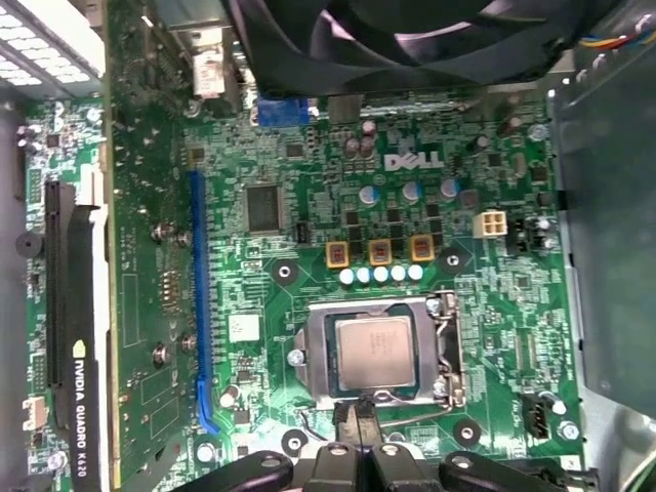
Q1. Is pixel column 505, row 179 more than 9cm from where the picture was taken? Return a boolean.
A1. True

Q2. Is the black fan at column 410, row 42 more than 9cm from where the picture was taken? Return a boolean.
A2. True

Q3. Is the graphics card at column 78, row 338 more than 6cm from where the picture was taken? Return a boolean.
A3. True

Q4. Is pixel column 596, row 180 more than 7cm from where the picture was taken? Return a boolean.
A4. True

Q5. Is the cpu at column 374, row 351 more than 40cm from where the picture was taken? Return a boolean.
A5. False

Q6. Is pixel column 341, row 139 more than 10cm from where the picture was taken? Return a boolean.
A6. True

